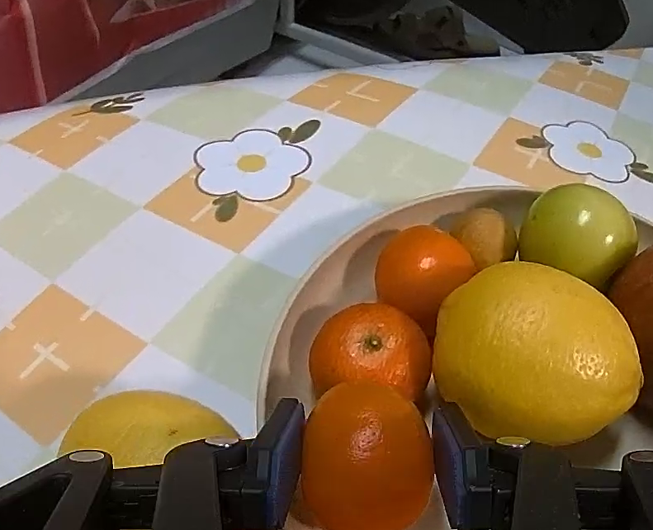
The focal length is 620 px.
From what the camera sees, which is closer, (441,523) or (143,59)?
(441,523)

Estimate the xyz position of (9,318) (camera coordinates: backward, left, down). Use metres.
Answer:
(-0.225, 0.128, 0.021)

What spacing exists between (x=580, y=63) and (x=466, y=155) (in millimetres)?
163

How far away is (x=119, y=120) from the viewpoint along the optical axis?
319mm

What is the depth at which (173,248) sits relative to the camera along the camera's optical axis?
25.5cm

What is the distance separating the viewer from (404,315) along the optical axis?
0.627ft

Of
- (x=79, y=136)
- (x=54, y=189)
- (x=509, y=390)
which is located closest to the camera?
(x=509, y=390)

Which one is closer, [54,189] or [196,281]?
[196,281]

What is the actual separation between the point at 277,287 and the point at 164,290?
4.5 cm

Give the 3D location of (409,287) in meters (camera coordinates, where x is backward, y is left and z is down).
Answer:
(-0.200, -0.027, 0.007)

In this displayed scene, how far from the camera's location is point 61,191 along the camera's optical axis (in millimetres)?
278

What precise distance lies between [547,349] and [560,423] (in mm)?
22

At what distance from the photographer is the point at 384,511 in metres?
0.133

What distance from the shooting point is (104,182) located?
283 millimetres

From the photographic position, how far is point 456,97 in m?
0.344

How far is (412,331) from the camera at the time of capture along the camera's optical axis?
0.613 ft

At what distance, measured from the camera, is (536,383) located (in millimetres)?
159

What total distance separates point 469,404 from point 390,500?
0.045m

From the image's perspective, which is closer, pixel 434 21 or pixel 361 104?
pixel 361 104

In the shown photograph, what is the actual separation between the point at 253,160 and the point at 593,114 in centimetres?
20.5

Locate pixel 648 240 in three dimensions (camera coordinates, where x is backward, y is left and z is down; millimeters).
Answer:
(-229, -132, -10)

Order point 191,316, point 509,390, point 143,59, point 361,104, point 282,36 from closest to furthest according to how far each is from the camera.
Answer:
point 509,390, point 191,316, point 361,104, point 143,59, point 282,36

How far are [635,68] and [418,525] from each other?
37.4 cm
